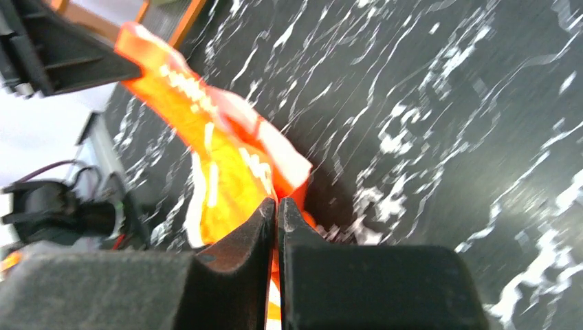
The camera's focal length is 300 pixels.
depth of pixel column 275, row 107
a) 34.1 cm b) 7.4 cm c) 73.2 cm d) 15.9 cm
a)
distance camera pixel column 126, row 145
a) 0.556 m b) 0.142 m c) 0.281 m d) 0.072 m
a)
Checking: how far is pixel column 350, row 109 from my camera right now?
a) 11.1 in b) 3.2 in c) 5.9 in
a)
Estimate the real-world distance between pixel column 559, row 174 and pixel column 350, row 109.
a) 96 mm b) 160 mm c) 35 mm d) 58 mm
b)
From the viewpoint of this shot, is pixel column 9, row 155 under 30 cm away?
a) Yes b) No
b)
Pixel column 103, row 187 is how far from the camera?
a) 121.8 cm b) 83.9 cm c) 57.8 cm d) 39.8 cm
c)
